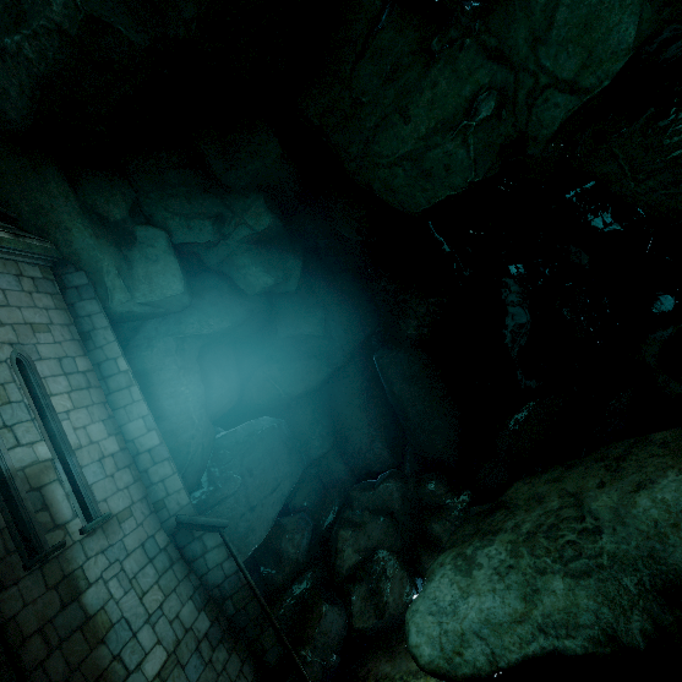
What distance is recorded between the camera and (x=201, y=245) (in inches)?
385

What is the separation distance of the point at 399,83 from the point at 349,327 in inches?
362

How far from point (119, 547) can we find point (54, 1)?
838cm

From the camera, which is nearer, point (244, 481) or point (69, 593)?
point (69, 593)

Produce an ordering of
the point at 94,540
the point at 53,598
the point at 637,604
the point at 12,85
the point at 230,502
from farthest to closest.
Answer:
the point at 230,502, the point at 12,85, the point at 94,540, the point at 53,598, the point at 637,604

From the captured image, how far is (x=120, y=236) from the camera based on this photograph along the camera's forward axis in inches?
346

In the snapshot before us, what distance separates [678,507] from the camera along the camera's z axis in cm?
523

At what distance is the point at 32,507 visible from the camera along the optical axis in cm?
580

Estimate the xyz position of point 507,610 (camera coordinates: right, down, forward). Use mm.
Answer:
(2342, 3769, 5521)

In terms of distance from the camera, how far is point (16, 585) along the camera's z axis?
5.23 m

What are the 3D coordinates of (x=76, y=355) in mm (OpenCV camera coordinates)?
(-5046, 264, 7734)

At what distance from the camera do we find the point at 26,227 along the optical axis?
8.01 m

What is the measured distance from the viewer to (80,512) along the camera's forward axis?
6.41 metres

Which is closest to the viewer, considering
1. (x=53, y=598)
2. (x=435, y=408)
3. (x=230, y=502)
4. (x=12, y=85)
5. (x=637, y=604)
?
(x=637, y=604)

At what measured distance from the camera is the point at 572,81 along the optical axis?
499 centimetres

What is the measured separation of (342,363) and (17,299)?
398 inches

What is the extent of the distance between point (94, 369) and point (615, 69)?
966cm

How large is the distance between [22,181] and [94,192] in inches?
47.6

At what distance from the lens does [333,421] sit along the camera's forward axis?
53.2ft

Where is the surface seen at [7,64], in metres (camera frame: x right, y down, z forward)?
(-5.62, -4.69, 6.73)

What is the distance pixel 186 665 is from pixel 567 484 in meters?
7.13

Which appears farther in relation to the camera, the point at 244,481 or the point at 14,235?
the point at 244,481

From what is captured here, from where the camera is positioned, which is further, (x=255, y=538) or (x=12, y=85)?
(x=255, y=538)
